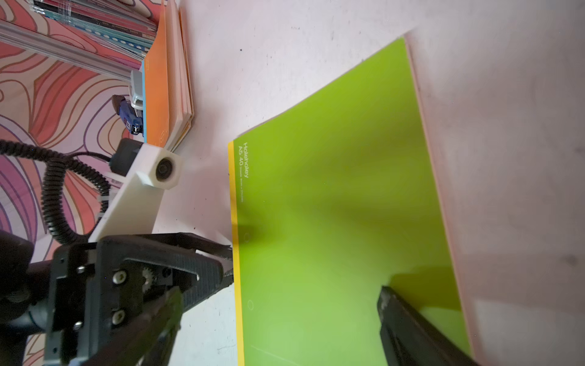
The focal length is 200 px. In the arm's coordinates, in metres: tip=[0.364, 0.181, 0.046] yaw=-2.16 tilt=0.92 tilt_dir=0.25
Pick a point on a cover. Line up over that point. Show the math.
Cover: at (332, 222)
Spot straight below the gripper: (329, 279)
Gap right in the image ≈ 0.003 m
Gap up in the image ≈ 0.032 m
Image right, in the arm's axes = (cos(yaw), sin(yaw)) = (cos(-2.16), sin(-2.16)) = (-0.556, -0.831)
Image up, in the arm's axes = (-sin(yaw), cos(yaw)) = (0.831, -0.556)
Move = gap right · image right + gap up · image up = 0.003 · (-0.556, -0.831) + 0.032 · (0.831, -0.556) = (0.025, -0.020) m
Goal = tip + move = (0.364, 0.181) + (0.025, -0.020) = (0.389, 0.161) m
Length of the move = √(0.025² + (-0.020)²) = 0.032 m
Already lined up (within 0.02 m)? 0.032 ≥ 0.02, so no
